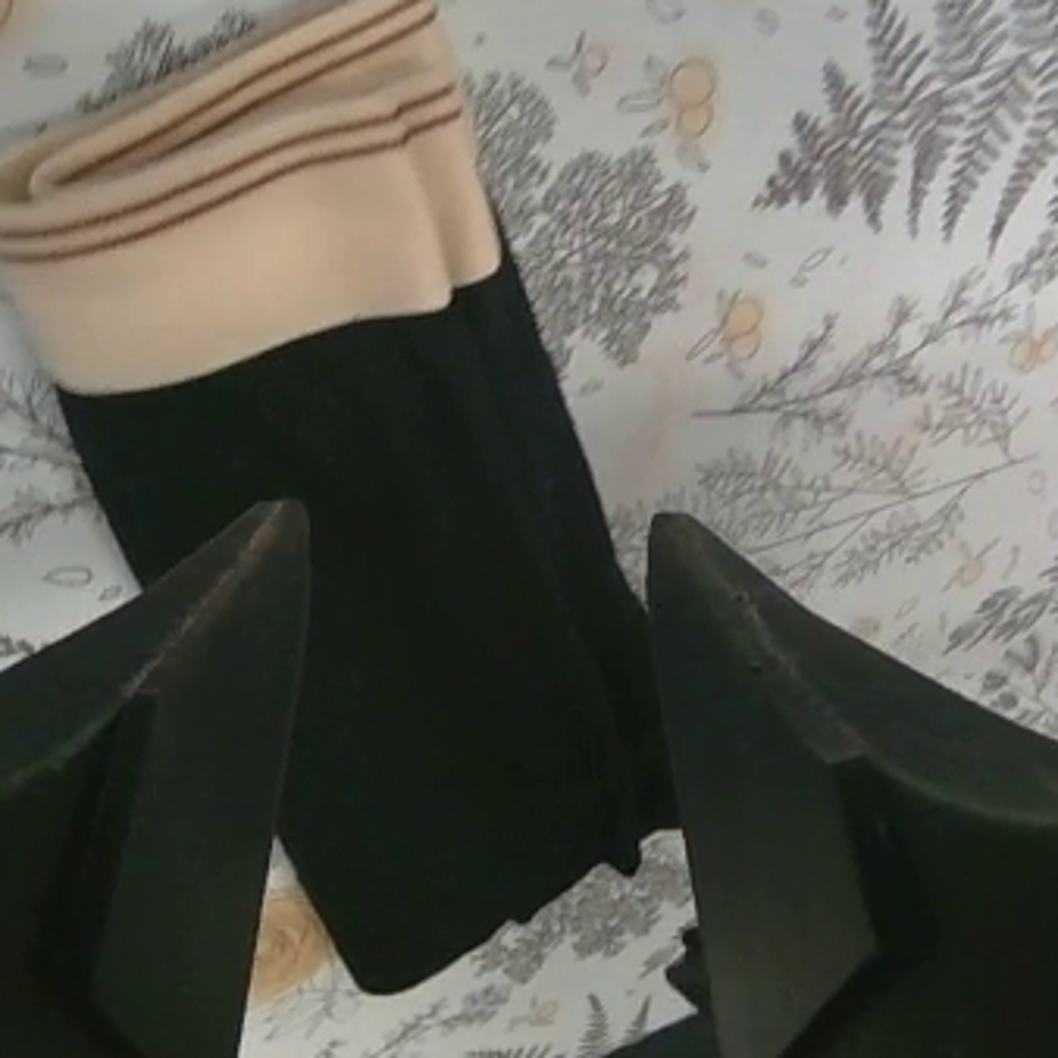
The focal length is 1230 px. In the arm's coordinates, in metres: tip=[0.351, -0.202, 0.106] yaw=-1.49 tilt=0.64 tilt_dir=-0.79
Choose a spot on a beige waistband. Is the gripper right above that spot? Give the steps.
Beige waistband: pixel (283, 195)
Where the gripper would land: (262, 315)
Offset right in the picture ≈ 0.004 m
Offset up in the picture ≈ 0.022 m
Picture right, in the arm's axes = (cos(yaw), sin(yaw)) = (cos(-1.49), sin(-1.49)) = (0.081, -0.997)
Picture up, in the arm's axes = (-sin(yaw), cos(yaw)) = (0.997, 0.081)
Move = offset right × picture right + offset up × picture up = 0.004 × (0.081, -0.997) + 0.022 × (0.997, 0.081) = (0.022, -0.002) m
New position = tip + move = (0.351, -0.202) + (0.022, -0.002) = (0.373, -0.204) m
Length of the move = √(0.022² + (-0.002)²) = 0.022 m
Lined up (within 0.02 m)? 0.022 ≥ 0.02, so no
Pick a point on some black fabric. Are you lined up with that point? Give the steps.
Black fabric: pixel (480, 743)
Where the gripper would land: (262, 315)
Offset right in the picture ≈ 0.047 m
Offset up in the picture ≈ -0.124 m
Picture right, in the arm's axes = (cos(yaw), sin(yaw)) = (cos(-1.49), sin(-1.49)) = (0.081, -0.997)
Picture up, in the arm's axes = (-sin(yaw), cos(yaw)) = (0.997, 0.081)
Move = offset right × picture right + offset up × picture up = 0.047 × (0.081, -0.997) + (-0.124) × (0.997, 0.081) = (-0.120, -0.057) m
New position = tip + move = (0.351, -0.202) + (-0.120, -0.057) = (0.231, -0.259) m
Length of the move = √((-0.120)² + (-0.057)²) = 0.133 m
Lined up (within 0.02 m)? 0.133 ≥ 0.02, so no
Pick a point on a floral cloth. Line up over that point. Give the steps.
Floral cloth: pixel (981, 23)
Where the gripper would land: (262, 315)
Offset right in the picture ≈ 0.175 m
Offset up in the picture ≈ 0.031 m
Picture right, in the arm's axes = (cos(yaw), sin(yaw)) = (cos(-1.49), sin(-1.49)) = (0.081, -0.997)
Picture up, in the arm's axes = (-sin(yaw), cos(yaw)) = (0.997, 0.081)
Move = offset right × picture right + offset up × picture up = 0.175 × (0.081, -0.997) + 0.031 × (0.997, 0.081) = (0.045, -0.172) m
New position = tip + move = (0.351, -0.202) + (0.045, -0.172) = (0.396, -0.374) m
Length of the move = √(0.045² + (-0.172)²) = 0.178 m
Lined up to begin with (within 0.02 m)? 0.178 ≥ 0.02, so no
